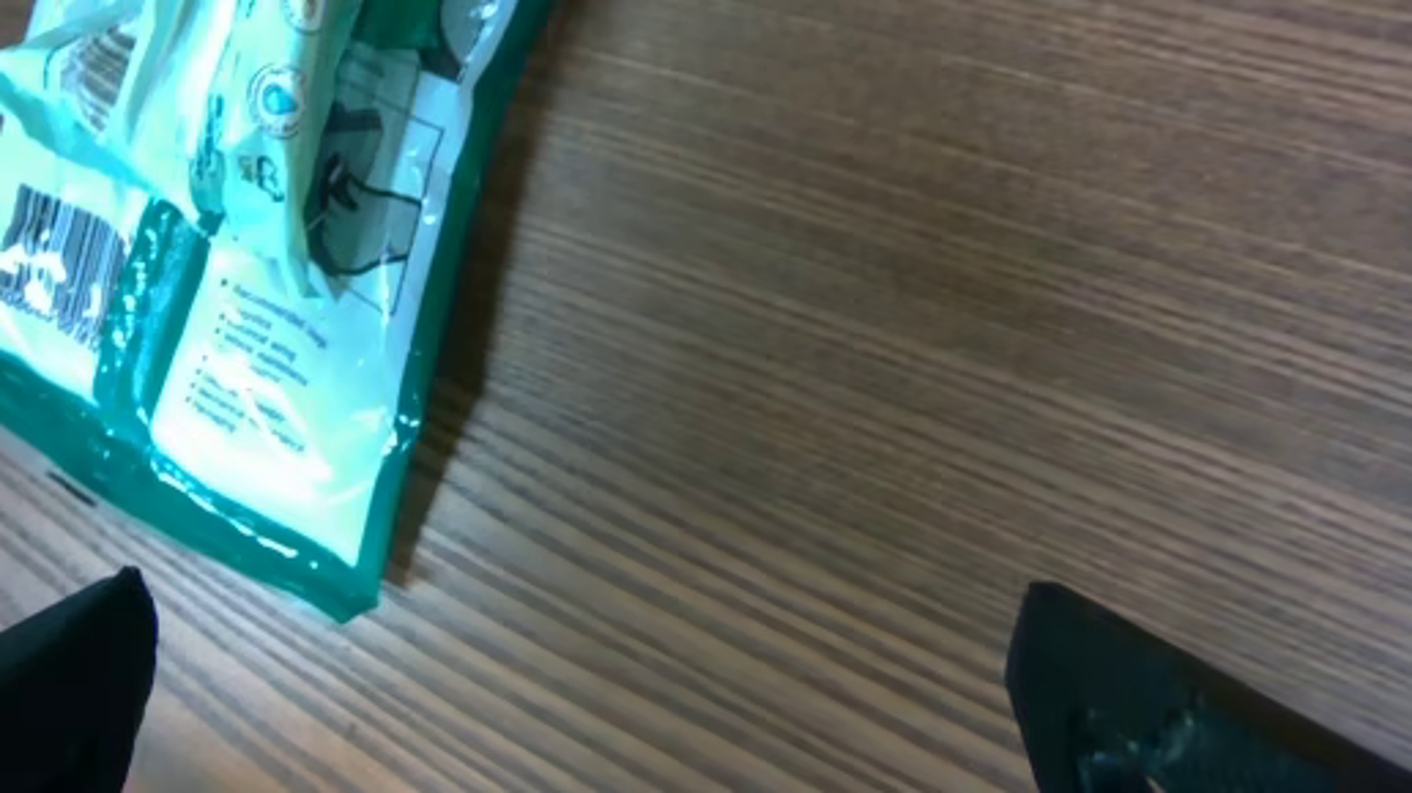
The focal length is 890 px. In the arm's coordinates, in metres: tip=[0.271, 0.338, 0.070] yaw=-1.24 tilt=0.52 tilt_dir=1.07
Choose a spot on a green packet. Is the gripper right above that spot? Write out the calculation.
Green packet: at (212, 392)
Going straight down, the gripper lands at: (734, 461)
Error right in the image ≈ -0.118 m
Error up in the image ≈ 0.007 m
Image right, in the arm's axes = (cos(yaw), sin(yaw)) = (cos(-1.24), sin(-1.24)) = (0.325, -0.946)
Image up, in the arm's axes = (-sin(yaw), cos(yaw)) = (0.946, 0.325)
Move = error right × image right + error up × image up = -0.118 × (0.325, -0.946) + 0.007 × (0.946, 0.325) = (-0.032, 0.114) m
New position = tip + move = (0.271, 0.338) + (-0.032, 0.114) = (0.239, 0.452) m
Distance to move = √((-0.032)² + 0.114²) = 0.118 m
Lined up (within 0.02 m)? 0.118 ≥ 0.02, so no
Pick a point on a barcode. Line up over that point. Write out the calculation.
Barcode: at (64, 250)
Going straight down, the gripper lands at: (734, 461)
Error right in the image ≈ -0.160 m
Error up in the image ≈ 0.039 m
Image right, in the arm's axes = (cos(yaw), sin(yaw)) = (cos(-1.24), sin(-1.24)) = (0.325, -0.946)
Image up, in the arm's axes = (-sin(yaw), cos(yaw)) = (0.946, 0.325)
Move = error right × image right + error up × image up = -0.160 × (0.325, -0.946) + 0.039 × (0.946, 0.325) = (-0.015, 0.164) m
New position = tip + move = (0.271, 0.338) + (-0.015, 0.164) = (0.256, 0.502) m
Distance to move = √((-0.015)² + 0.164²) = 0.165 m
Already lined up (within 0.02 m)? 0.165 ≥ 0.02, so no
